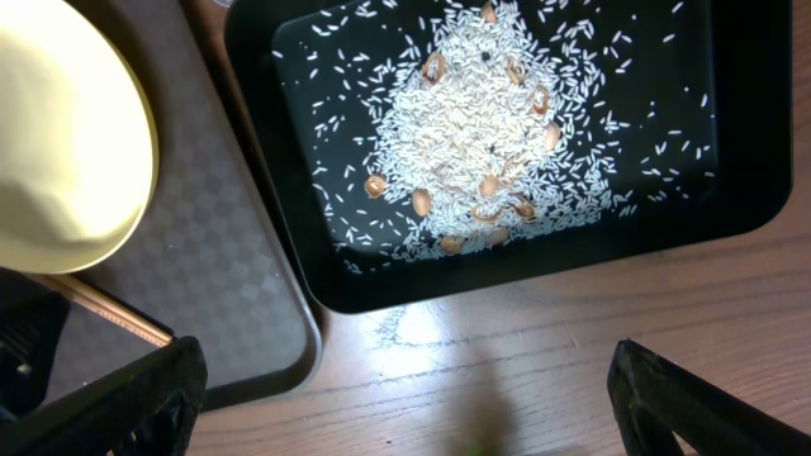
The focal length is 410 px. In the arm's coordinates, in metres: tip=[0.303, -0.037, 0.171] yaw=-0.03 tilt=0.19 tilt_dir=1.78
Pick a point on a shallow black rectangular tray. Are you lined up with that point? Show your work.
Shallow black rectangular tray: pixel (736, 204)
Spot straight below the gripper: (415, 212)
Error right in the image ≈ 0.190 m
Error up in the image ≈ 0.011 m
Image right, in the arm's axes = (cos(yaw), sin(yaw)) = (cos(-0.03), sin(-0.03)) = (1.000, -0.030)
Image up, in the arm's axes = (-sin(yaw), cos(yaw)) = (0.030, 1.000)
Move = error right * image right + error up * image up = 0.190 * (1.000, -0.030) + 0.011 * (0.030, 1.000) = (0.190, 0.005) m
New position = tip + move = (0.303, -0.037) + (0.190, 0.005) = (0.493, -0.032) m
Distance to move = sqrt(0.190^2 + 0.005^2) = 0.190 m
Lined up (within 0.02 m)? 0.190 >= 0.02, so no
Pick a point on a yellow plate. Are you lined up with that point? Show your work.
Yellow plate: pixel (77, 126)
Spot straight below the gripper: (415, 212)
Error right in the image ≈ -0.223 m
Error up in the image ≈ 0.054 m
Image right, in the arm's axes = (cos(yaw), sin(yaw)) = (cos(-0.03), sin(-0.03)) = (1.000, -0.030)
Image up, in the arm's axes = (-sin(yaw), cos(yaw)) = (0.030, 1.000)
Move = error right * image right + error up * image up = -0.223 * (1.000, -0.030) + 0.054 * (0.030, 1.000) = (-0.221, 0.061) m
New position = tip + move = (0.303, -0.037) + (-0.221, 0.061) = (0.082, 0.024) m
Distance to move = sqrt((-0.221)^2 + 0.061^2) = 0.229 m
Lined up (within 0.02 m)? 0.229 >= 0.02, so no
